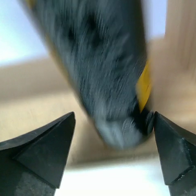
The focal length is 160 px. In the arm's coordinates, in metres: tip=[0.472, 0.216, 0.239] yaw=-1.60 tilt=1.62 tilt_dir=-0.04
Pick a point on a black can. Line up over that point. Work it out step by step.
Black can: pixel (103, 69)
Going straight down, the gripper lands at: (116, 127)
Gap right in the image ≈ 0.010 m (measured parallel to the ground, though from here the point appears left of the landing spot)
Gap up in the image ≈ -0.023 m (measured parallel to the ground, though from here the point appears above the landing spot)
Image right, in the arm's axes = (cos(yaw), sin(yaw)) = (cos(-1.60), sin(-1.60)) = (-0.029, -1.000)
Image up, in the arm's axes = (-sin(yaw), cos(yaw)) = (1.000, -0.029)
Move = gap right × image right + gap up × image up = 0.010 × (-0.029, -1.000) + (-0.023) × (1.000, -0.029) = (-0.023, -0.009) m
Goal = tip + move = (0.472, 0.216) + (-0.023, -0.009) = (0.449, 0.207) m
Length of the move = √((-0.023)² + (-0.009)²) = 0.025 m
Already lined up (within 0.02 m)? 0.025 ≥ 0.02, so no
